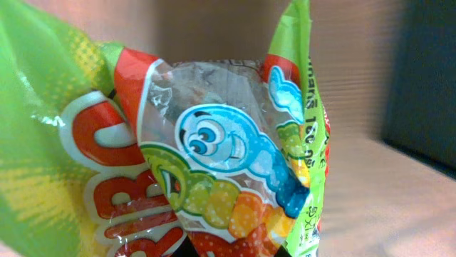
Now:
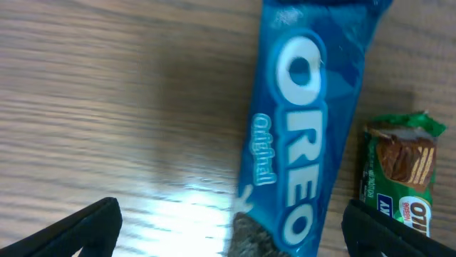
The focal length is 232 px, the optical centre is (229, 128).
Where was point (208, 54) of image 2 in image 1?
out of view
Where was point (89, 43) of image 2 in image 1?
out of view
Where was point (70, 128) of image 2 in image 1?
out of view
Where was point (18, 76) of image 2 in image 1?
out of view
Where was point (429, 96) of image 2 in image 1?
out of view
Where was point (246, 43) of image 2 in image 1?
out of view
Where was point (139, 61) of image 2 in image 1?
out of view
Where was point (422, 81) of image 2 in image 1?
out of view
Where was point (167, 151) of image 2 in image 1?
out of view
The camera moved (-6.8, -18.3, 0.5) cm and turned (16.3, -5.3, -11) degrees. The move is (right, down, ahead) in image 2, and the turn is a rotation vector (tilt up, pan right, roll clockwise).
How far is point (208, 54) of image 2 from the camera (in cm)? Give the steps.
Match in image 1: out of view, so can't triangulate
Depth ≈ 13.6 cm
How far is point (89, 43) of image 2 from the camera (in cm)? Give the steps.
Match in image 1: out of view, so can't triangulate
Depth ≈ 13.6 cm
